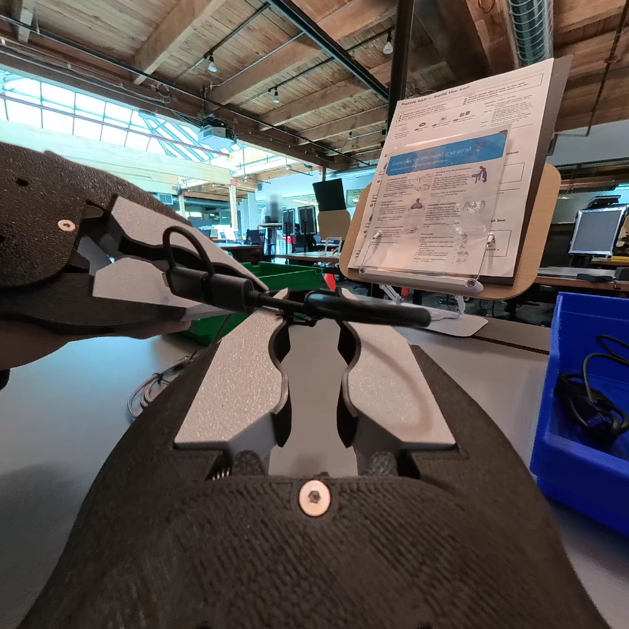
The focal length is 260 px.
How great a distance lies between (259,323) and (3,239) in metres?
0.108

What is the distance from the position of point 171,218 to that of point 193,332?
0.276 meters

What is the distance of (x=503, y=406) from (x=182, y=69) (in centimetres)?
611.6

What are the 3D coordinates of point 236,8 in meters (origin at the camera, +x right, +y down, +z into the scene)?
(-0.924, -3.600, 3.106)

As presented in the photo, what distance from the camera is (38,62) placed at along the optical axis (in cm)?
344.4

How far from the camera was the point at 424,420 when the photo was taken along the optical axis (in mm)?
68

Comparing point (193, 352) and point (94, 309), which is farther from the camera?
point (193, 352)

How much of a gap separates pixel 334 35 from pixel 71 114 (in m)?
4.715

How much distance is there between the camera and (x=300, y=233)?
10.665 feet

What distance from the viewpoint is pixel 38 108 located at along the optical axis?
14.369 ft

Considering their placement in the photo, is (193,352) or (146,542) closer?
(146,542)

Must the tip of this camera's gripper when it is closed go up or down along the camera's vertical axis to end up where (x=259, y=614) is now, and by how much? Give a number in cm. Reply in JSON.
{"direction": "down", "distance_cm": 5.7}

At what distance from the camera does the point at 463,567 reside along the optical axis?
42 mm

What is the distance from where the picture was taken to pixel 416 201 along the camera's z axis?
0.514 m

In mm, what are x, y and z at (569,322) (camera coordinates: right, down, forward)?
(334, 10, 347)

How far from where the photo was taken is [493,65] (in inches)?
123.97

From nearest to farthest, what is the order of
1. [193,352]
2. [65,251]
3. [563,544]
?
[65,251] → [563,544] → [193,352]

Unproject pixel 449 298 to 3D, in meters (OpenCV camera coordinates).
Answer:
(1.883, -0.217, 3.685)

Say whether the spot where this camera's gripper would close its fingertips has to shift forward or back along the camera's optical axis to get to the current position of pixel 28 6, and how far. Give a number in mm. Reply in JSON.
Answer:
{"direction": "forward", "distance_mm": 2624}

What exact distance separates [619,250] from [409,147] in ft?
12.138

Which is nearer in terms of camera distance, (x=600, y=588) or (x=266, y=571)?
(x=266, y=571)

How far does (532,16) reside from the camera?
220.3 cm

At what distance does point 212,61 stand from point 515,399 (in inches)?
208.43

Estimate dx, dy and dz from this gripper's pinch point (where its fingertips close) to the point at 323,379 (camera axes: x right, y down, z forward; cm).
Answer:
(1.1, 9.5, 17.4)

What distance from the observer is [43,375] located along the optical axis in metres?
0.322

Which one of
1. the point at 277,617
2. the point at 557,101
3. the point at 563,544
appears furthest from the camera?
the point at 557,101

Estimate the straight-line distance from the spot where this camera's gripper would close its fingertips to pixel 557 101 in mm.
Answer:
600
